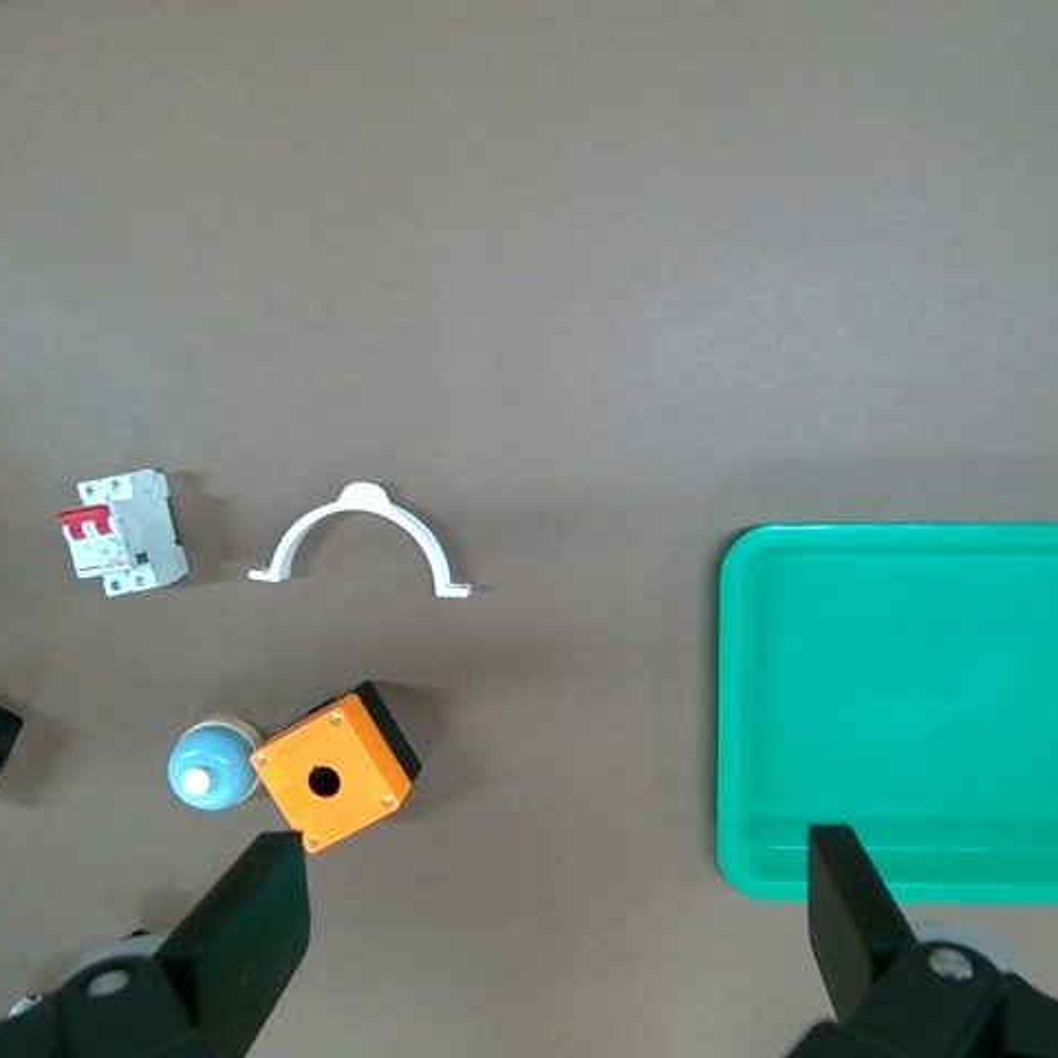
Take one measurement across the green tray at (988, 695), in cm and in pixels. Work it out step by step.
True span ≈ 25.8 cm
Edge pixels: (971, 901), (975, 526)
Span in pixels = √((975 - 971)² + (901 - 526)²) = 375 px
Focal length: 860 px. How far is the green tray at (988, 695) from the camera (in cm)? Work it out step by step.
Distance from the camera = focal length · true span / span in pixels = 860 · 25.8 / 375 = 59.2 cm
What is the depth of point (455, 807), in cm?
61.4
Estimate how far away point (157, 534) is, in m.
0.570
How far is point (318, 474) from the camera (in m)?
0.585
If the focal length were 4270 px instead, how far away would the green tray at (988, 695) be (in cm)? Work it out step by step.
Distance from the camera = focal length · true span / span in pixels = 4270 · 25.8 / 375 = 293.8 cm
